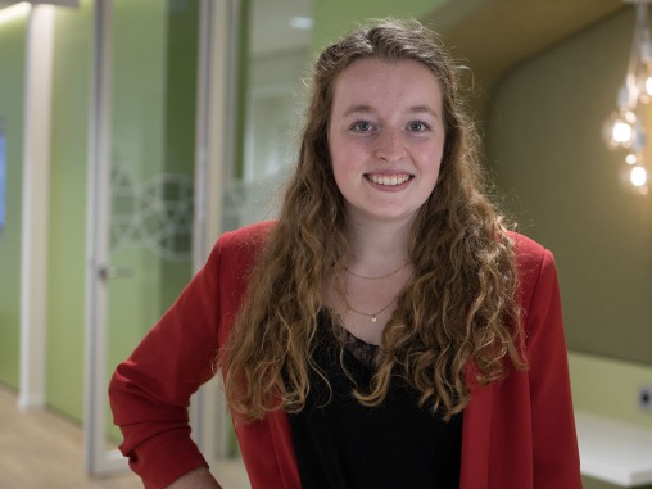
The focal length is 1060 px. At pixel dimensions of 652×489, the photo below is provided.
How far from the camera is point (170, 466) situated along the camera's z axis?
5.57 ft

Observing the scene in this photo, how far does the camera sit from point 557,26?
3772mm

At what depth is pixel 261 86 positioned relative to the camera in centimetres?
574

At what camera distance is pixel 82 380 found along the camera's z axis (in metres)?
6.69

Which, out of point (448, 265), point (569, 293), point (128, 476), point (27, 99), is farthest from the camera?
point (27, 99)

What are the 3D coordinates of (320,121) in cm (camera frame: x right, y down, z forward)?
(-1, -19, 166)

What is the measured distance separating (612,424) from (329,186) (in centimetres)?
231

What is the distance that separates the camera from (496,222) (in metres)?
1.61

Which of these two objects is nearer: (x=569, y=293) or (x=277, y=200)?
(x=277, y=200)

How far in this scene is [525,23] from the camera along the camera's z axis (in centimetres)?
368

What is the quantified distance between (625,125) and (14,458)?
381 centimetres

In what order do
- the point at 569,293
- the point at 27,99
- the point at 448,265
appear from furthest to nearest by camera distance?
the point at 27,99 > the point at 569,293 > the point at 448,265

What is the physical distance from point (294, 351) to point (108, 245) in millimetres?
4231

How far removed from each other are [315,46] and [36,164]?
10.3 ft

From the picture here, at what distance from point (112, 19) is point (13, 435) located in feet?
8.47

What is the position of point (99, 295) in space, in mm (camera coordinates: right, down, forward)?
(-1192, 270, 5516)

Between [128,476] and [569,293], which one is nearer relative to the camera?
[569,293]

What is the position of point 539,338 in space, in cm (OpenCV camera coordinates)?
(30, 13, 151)

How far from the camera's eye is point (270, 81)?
225 inches

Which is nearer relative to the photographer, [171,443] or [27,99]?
[171,443]

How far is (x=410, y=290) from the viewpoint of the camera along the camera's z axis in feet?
5.03

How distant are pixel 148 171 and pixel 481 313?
14.5ft

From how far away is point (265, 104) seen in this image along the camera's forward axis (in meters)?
5.73
